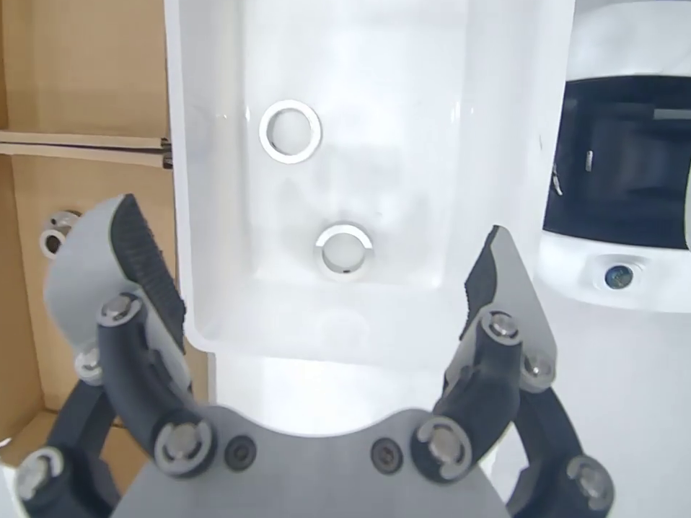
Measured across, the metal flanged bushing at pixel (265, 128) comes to 50 mm.
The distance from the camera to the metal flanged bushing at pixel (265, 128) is 276 mm.
